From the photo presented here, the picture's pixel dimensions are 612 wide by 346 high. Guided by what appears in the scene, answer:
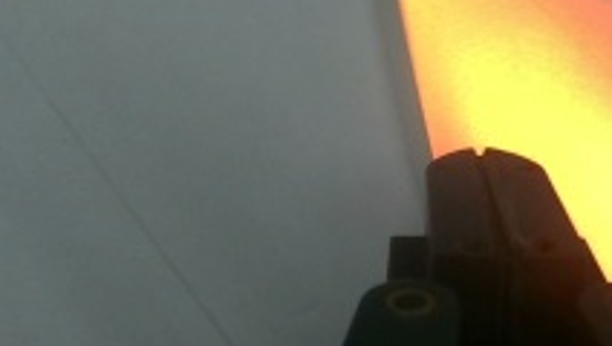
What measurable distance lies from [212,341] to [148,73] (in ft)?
0.20

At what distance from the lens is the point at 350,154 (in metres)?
0.13

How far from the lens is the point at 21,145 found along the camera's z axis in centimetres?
15.5

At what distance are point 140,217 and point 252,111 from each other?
1.30 inches

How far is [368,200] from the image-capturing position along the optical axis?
128 millimetres

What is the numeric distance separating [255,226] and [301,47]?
0.04 metres

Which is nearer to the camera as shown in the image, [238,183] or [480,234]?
[480,234]

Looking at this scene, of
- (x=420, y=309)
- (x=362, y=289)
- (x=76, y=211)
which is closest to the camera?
(x=420, y=309)

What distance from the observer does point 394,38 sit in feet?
0.43

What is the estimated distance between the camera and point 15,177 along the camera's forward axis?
0.505 ft

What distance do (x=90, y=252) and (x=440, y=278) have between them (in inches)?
3.63

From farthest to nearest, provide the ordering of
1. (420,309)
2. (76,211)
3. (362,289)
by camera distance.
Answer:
(76,211)
(362,289)
(420,309)

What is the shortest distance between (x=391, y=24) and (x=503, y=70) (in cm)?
2.6

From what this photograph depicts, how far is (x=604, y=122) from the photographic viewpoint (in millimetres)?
115

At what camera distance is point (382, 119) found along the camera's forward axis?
13.0 centimetres

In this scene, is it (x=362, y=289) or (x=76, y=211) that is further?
(x=76, y=211)

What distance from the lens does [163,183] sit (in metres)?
0.14

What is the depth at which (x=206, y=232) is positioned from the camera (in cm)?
13.7

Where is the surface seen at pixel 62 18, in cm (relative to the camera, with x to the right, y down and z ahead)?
(-5.6, -3.6, 15.8)

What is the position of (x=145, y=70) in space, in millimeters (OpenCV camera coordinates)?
(-35, -23, 149)

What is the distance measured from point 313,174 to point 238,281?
27mm

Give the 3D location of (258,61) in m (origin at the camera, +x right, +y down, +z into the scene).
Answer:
(-0.010, -0.024, 0.141)

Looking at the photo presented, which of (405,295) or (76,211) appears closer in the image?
(405,295)
